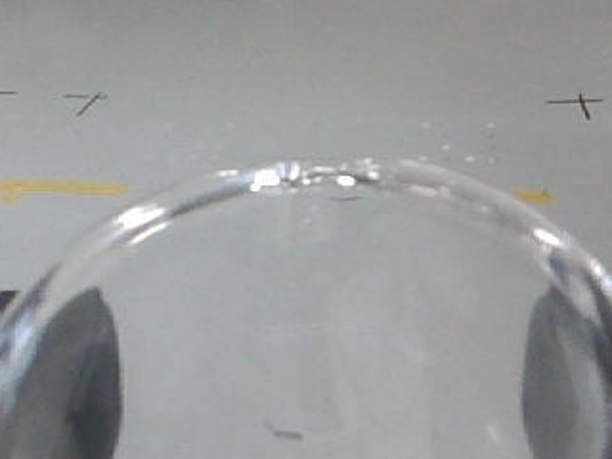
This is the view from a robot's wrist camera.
farthest of the surface at (452, 100) and the surface at (43, 391) - The surface at (452, 100)
the surface at (39, 65) camera depth - 9 ft
the surface at (609, 169) observed depth - 7 ft
nearer the camera, the surface at (270, 255) or the surface at (259, 48) - The surface at (270, 255)
the surface at (609, 169) → the surface at (259, 48) length - 4 ft
sensor-to-surface at (544, 41) distance - 9 ft
